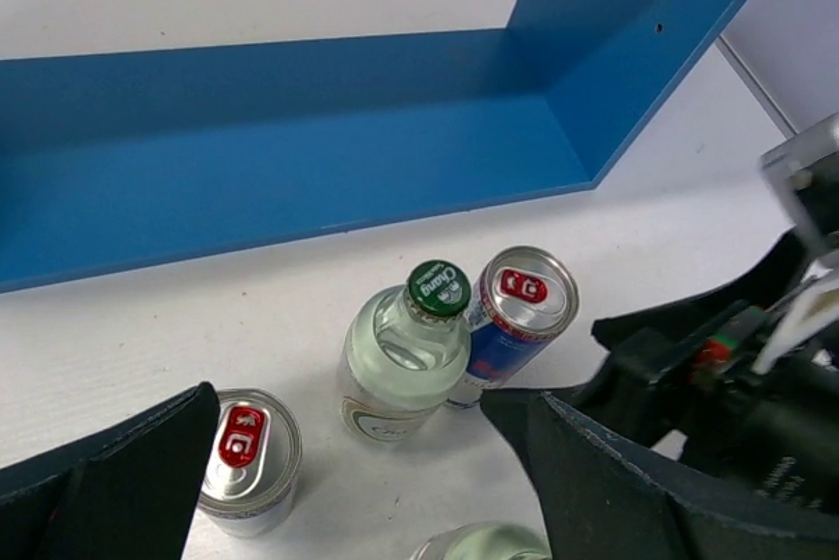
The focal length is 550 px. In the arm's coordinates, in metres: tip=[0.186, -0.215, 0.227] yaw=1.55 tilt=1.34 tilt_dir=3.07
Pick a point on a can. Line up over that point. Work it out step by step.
Can: pixel (249, 484)
Going straight down, the gripper lands at: (305, 513)
Gap right in the image ≈ -0.032 m
Gap up in the image ≈ -0.008 m, after correcting for the viewing angle (in raw pixels, the point is above the landing spot)
Image right, in the arm's axes = (cos(yaw), sin(yaw)) = (cos(1.55), sin(1.55)) = (0.021, 1.000)
Image up, in the arm's axes = (-sin(yaw), cos(yaw)) = (-1.000, 0.021)
Move = gap right * image right + gap up * image up = -0.032 * (0.021, 1.000) + (-0.008) * (-1.000, 0.021) = (0.007, -0.032) m
New position = tip + move = (0.186, -0.215) + (0.007, -0.032) = (0.193, -0.247) m
Distance to move = sqrt(0.007^2 + (-0.032)^2) = 0.033 m
Lined up already (within 0.02 m)? 0.033 >= 0.02, so no
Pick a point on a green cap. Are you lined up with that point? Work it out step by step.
Green cap: pixel (438, 286)
Going straight down, the gripper lands at: (305, 513)
Gap right in the image ≈ 0.036 m
Gap up in the image ≈ 0.070 m
Image right, in the arm's axes = (cos(yaw), sin(yaw)) = (cos(1.55), sin(1.55)) = (0.021, 1.000)
Image up, in the arm's axes = (-sin(yaw), cos(yaw)) = (-1.000, 0.021)
Move = gap right * image right + gap up * image up = 0.036 * (0.021, 1.000) + 0.070 * (-1.000, 0.021) = (-0.069, 0.037) m
New position = tip + move = (0.186, -0.215) + (-0.069, 0.037) = (0.117, -0.178) m
Distance to move = sqrt((-0.069)^2 + 0.037^2) = 0.078 m
Lined up (within 0.02 m)? 0.078 >= 0.02, so no
